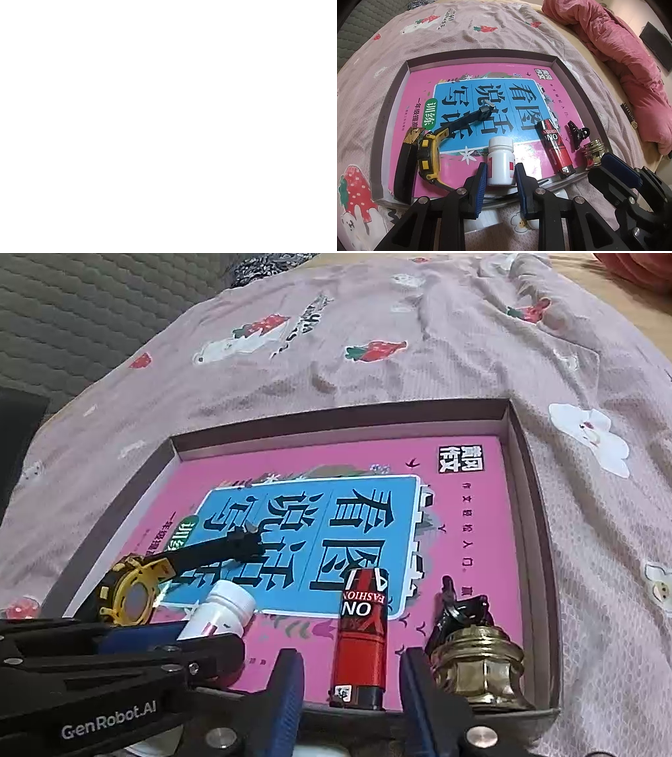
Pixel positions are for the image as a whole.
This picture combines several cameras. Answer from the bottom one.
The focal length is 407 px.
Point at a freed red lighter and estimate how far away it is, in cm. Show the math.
Pixel: (361, 642)
Endpoints: (336, 635), (386, 640)
Apparent span = √((386 − 336)² + (640 − 635)²) = 50 px
Real span ≈ 2.3 cm
Depth = focal length × real span ÷ apparent span = 407 × 2.3 ÷ 50 = 18.7 cm
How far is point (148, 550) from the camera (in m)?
0.279
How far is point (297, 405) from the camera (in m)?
0.383
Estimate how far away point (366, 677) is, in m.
0.165
